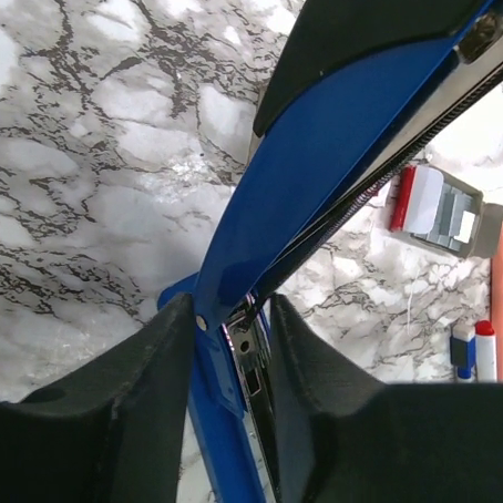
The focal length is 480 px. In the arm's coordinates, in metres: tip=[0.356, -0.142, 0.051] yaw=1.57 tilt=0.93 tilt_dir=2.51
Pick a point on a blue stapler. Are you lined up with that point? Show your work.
Blue stapler: at (410, 38)
Where the gripper would land, going straight down: (230, 303)
Gap right in the picture: about -0.024 m, ignoring height (the point only appears right of the landing spot because of the viewpoint)
Gap up in the picture: about 0.061 m
Picture right, in the arm's axes = (cos(yaw), sin(yaw)) = (cos(1.57), sin(1.57)) = (0.001, 1.000)
Picture up, in the arm's axes = (-sin(yaw), cos(yaw)) = (-1.000, 0.001)
Move = gap right * picture right + gap up * picture up = -0.024 * (0.001, 1.000) + 0.061 * (-1.000, 0.001) = (-0.061, -0.024) m
Target = tip + move = (0.356, -0.142) + (-0.061, -0.024) = (0.295, -0.166) m
Length of the move = sqrt((-0.061)^2 + (-0.024)^2) = 0.066 m
Lined up (within 0.02 m)? 0.066 >= 0.02, so no
